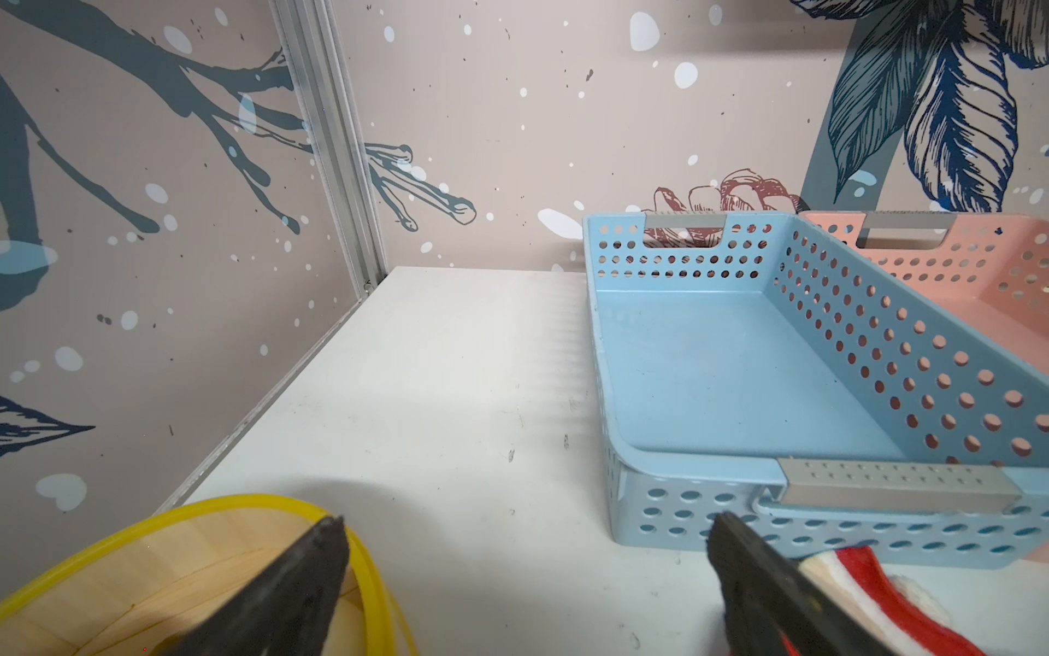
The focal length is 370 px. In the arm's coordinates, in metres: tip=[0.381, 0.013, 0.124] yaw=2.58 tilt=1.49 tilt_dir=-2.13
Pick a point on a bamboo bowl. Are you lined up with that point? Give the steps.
Bamboo bowl: pixel (170, 568)
Where the gripper would land if lowered straight down: below the image
Gap right in the image ≈ -0.155 m
Gap up in the image ≈ 0.029 m
Image right, in the arm's axes = (cos(yaw), sin(yaw)) = (cos(2.58), sin(2.58)) = (-0.846, 0.533)
Image up, in the arm's axes = (-sin(yaw), cos(yaw)) = (-0.533, -0.846)
Move = gap right × image right + gap up × image up = -0.155 × (-0.846, 0.533) + 0.029 × (-0.533, -0.846) = (0.116, -0.107) m
Target = tip + move = (0.381, 0.013) + (0.116, -0.107) = (0.497, -0.094) m
Distance to move = √(0.116² + (-0.107)²) = 0.158 m
Lined up (within 0.02 m)? 0.158 ≥ 0.02, so no
